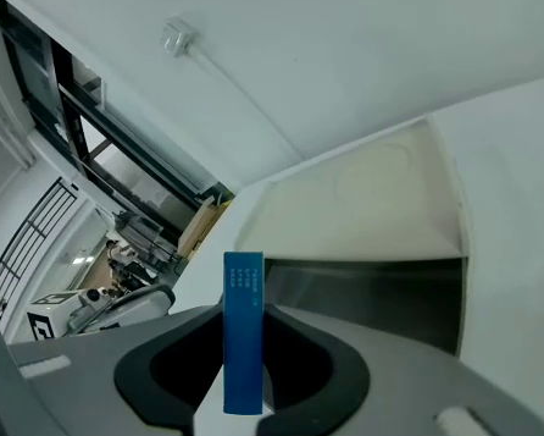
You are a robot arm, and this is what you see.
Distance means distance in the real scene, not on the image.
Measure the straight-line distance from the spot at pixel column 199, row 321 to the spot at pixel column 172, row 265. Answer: approx 395.8 centimeters
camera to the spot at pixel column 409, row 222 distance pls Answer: The depth is 11.2 centimeters.
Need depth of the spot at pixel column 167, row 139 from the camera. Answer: 122.0 centimeters.
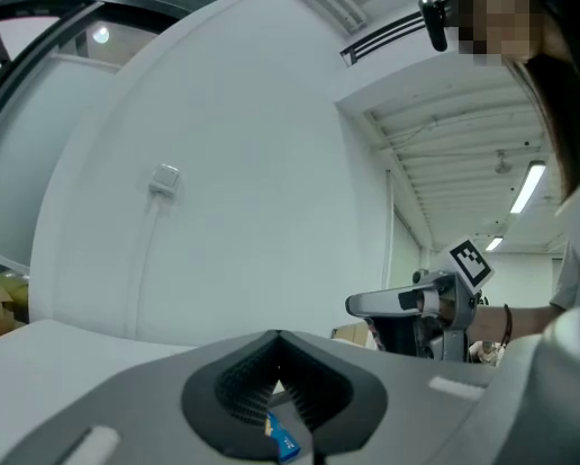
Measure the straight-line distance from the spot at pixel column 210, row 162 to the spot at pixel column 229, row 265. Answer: approx 40.1 centimeters
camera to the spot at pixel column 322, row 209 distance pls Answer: The depth is 98.2 centimeters.
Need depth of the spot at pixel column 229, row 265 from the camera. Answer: 60.8 centimeters.
